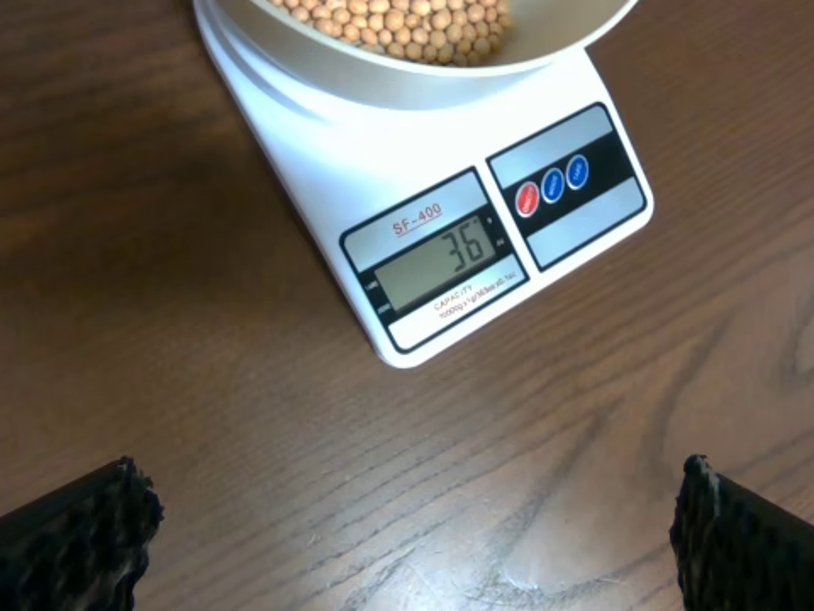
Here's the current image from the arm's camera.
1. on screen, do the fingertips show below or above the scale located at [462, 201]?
below
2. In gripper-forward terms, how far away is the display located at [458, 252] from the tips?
14.7 cm
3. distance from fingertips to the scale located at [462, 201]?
15.8 cm
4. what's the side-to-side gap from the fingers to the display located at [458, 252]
1.7 cm to the right
